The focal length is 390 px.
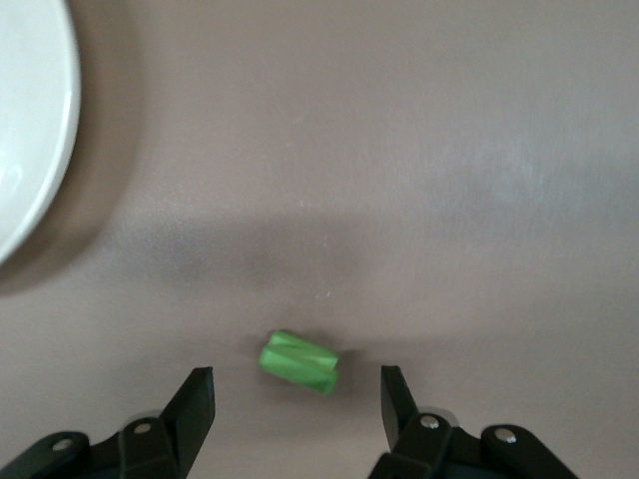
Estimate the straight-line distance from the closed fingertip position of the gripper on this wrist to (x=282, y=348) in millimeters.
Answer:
17

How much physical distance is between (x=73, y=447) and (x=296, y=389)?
0.320 feet

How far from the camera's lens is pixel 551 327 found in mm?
171

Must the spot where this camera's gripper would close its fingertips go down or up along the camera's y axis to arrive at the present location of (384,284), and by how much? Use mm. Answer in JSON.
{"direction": "up", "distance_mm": 40}

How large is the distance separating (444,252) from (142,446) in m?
0.134

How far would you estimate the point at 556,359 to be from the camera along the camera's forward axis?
0.172 m

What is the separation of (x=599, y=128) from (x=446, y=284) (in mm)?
94

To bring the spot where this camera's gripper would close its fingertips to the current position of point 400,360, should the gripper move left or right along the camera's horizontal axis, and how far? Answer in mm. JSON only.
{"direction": "right", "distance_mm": 47}

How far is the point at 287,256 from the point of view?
178 mm

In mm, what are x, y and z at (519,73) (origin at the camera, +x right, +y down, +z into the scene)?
(86, -73, 166)

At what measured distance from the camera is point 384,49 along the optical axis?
169 millimetres

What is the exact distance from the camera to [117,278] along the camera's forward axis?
184 millimetres

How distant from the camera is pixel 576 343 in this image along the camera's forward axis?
0.171m

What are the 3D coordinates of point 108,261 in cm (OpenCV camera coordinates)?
(-10.2, 1.0, 18.4)

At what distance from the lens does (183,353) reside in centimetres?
18.4

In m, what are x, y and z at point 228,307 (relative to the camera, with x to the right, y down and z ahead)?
(-0.044, 0.031, 0.181)

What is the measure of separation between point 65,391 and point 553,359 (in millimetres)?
232

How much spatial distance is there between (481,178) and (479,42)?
2.31 inches

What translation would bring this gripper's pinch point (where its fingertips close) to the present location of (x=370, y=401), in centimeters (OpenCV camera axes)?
(3.4, 1.5, 1.5)

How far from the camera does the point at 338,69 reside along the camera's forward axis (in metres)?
0.171

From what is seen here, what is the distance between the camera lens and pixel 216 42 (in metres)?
0.174

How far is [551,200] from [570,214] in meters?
0.010
